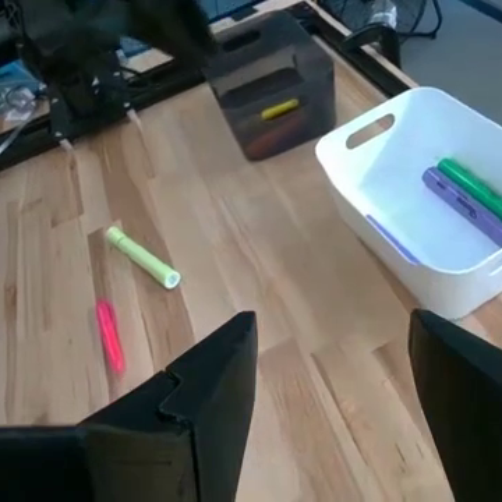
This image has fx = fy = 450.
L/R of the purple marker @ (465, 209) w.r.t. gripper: Right
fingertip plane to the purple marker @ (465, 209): 31 centimeters
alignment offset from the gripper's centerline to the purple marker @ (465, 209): Right 15 centimeters, then down 6 centimeters
